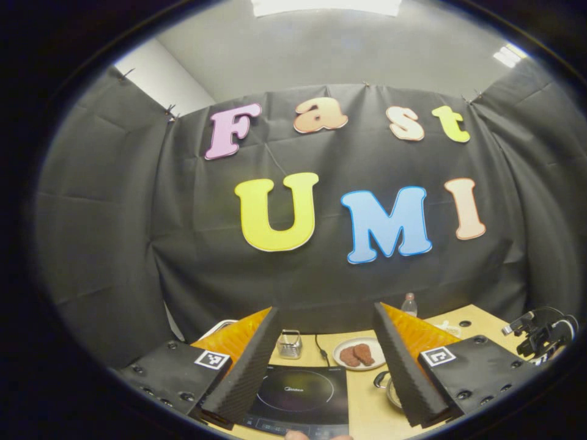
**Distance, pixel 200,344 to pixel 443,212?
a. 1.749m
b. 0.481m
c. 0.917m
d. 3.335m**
c

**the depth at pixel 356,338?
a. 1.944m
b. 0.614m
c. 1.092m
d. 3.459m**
b

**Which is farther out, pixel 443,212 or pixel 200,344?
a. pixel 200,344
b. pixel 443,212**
b

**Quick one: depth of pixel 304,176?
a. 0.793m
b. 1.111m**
a

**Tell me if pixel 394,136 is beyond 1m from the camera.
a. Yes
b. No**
b

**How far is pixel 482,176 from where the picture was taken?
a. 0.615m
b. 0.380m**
a

